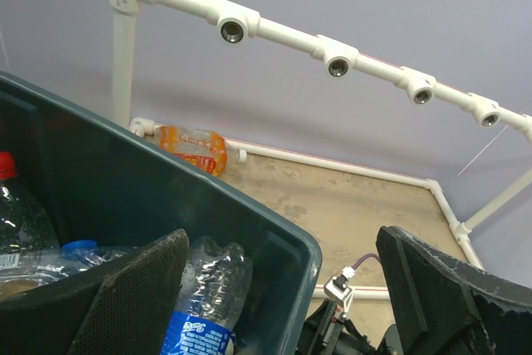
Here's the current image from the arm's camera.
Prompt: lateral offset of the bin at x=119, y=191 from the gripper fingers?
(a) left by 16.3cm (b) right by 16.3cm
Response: (a) left by 16.3cm

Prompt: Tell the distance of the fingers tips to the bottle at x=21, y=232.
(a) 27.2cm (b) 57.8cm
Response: (a) 27.2cm

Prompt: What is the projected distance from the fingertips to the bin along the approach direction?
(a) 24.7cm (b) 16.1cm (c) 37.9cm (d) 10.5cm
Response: (d) 10.5cm

